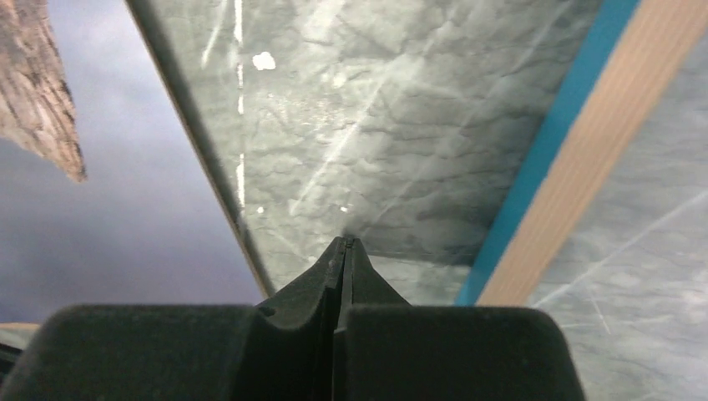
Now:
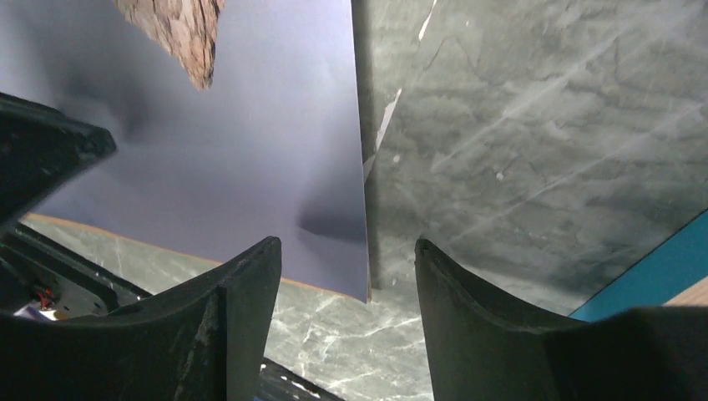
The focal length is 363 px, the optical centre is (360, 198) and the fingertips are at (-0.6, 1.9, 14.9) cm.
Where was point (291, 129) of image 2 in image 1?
[163, 202]
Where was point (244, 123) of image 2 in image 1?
[124, 204]
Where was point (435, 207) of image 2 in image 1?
[306, 244]
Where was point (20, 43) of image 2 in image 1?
out of view
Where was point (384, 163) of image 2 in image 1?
[252, 215]
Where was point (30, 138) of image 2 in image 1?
out of view
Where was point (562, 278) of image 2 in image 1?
[427, 284]
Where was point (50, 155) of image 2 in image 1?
out of view
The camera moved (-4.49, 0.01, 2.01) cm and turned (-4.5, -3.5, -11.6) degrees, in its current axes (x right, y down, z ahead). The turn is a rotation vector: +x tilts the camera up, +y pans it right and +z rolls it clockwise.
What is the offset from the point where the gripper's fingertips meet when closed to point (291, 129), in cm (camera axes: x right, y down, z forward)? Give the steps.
In image 1: (163, 202)
Lens distortion: small
Corrected for the turn = (163, 202) rotated by (4.5, 3.5, 11.6) degrees = (195, 137)
Parallax in x = 195 - 291 = -96 px
Pixels from centre = 195 - 360 = -165 px
Depth = (focal length × move right - pixels from centre × move ahead) / parallax = (363 × (-4.49) - (-165) × 2.01) / (-96) = (-1629.87 - (-331.65)) / (-96) = -1298.22 / (-96) = 13.5 cm
Right of the camera = (x - centre x) × depth / focal length = (291 - 360) × 13.5 / 363 = -2.6 cm
Down from the camera = (y - centre y) × depth / focal length = (129 - 198) × 13.5 / 363 = -2.6 cm
From the fingertips = (right, down, depth) - fingertips = (-2.6, -2.6, 13.5) - (-0.6, 1.9, 14.9) = (-2.0, -4.5, -1.4) cm
If I closed now, would that point be between the fingertips? no
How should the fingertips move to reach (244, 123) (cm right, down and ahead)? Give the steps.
In image 1: (124, 204)
Lens distortion: small
Corrected for the turn = (124, 204) rotated by (4.5, 3.5, 11.6) degrees = (159, 132)
Parallax in x = 159 - 244 = -85 px
Pixels from centre = 159 - 360 = -201 px
Depth = (focal length × move right - pixels from centre × move ahead) / parallax = (363 × (-4.49) - (-201) × 2.01) / (-85) = (-1629.87 - (-404.01)) / (-85) = -1225.86 / (-85) = 14.4 cm
Right of the camera = (x - centre x) × depth / focal length = (244 - 360) × 14.4 / 363 = -4.6 cm
Down from the camera = (y - centre y) × depth / focal length = (123 - 198) × 14.4 / 363 = -3.0 cm
From the fingertips = (right, down, depth) - fingertips = (-4.6, -3.0, 14.4) - (-0.6, 1.9, 14.9) = (-4.0, -4.9, -0.5) cm
If I closed now, would that point be between the fingertips? no
